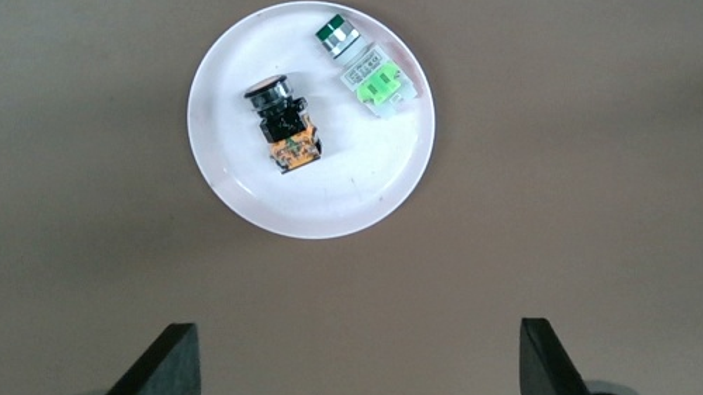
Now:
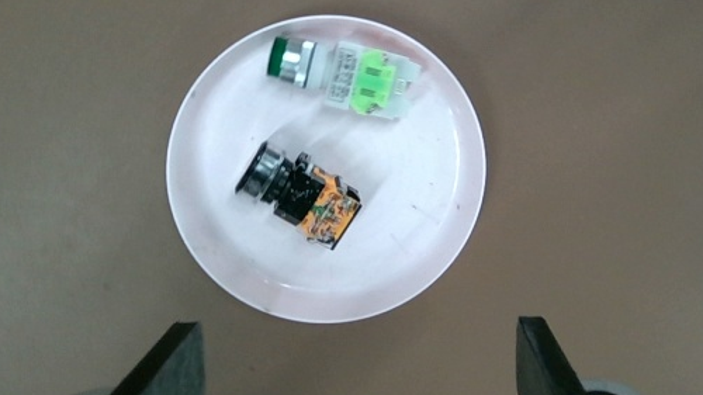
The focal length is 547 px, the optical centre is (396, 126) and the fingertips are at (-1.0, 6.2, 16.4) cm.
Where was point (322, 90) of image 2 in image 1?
[344, 68]
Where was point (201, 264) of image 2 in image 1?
[188, 126]
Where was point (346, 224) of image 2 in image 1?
[302, 163]
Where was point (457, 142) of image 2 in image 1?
[408, 157]
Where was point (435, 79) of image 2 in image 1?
[420, 106]
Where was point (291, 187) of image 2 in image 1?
[283, 116]
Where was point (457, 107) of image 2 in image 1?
[423, 136]
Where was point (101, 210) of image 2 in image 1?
[143, 46]
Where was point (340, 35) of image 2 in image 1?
[379, 39]
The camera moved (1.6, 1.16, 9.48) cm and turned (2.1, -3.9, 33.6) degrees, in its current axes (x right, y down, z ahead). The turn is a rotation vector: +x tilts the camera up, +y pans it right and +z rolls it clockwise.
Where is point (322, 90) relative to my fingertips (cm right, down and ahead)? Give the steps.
Match in image 1: (344, 68)
Lens distortion: small
Without the rotation = (344, 68) rotated by (-2.1, 3.9, -33.6) degrees = (362, 115)
Disparity in x = 362 - 322 = 40 px
Pixels from centre = 362 - 396 = -34 px
Depth = (focal length * move right - pixels from centre * move ahead) / disparity = (547 * 1.6 - (-34) * 9.48) / 40 = (875.2 - (-322.32)) / 40 = 1197.52 / 40 = 29.9 cm
Right of the camera = (x - centre x) * depth / focal length = (322 - 396) * 29.9 / 547 = -4.0 cm
Down from the camera = (y - centre y) * depth / focal length = (90 - 126) * 29.9 / 547 = -2.0 cm
From the fingertips = (right, down, depth) - fingertips = (-4.0, -2.0, 29.9) - (-1.0, 6.2, 16.4) = (-3.0, -8.2, 13.5) cm
Would the fingertips close on that exact spot? no
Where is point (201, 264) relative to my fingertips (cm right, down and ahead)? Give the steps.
Match in image 1: (188, 126)
Lens distortion: small
Without the rotation = (188, 126) rotated by (-2.1, 3.9, -33.6) degrees = (266, 247)
Disparity in x = 266 - 201 = 65 px
Pixels from centre = 266 - 396 = -130 px
Depth = (focal length * move right - pixels from centre * move ahead) / disparity = (547 * 1.6 - (-130) * 9.48) / 65 = (875.2 - (-1232.4)) / 65 = 2107.6 / 65 = 32.4 cm
Right of the camera = (x - centre x) * depth / focal length = (201 - 396) * 32.4 / 547 = -11.6 cm
Down from the camera = (y - centre y) * depth / focal length = (264 - 126) * 32.4 / 547 = 8.2 cm
From the fingertips = (right, down, depth) - fingertips = (-11.6, 8.2, 32.4) - (-1.0, 6.2, 16.4) = (-10.6, 2.0, 16.0) cm
Would the fingertips close on that exact spot? no
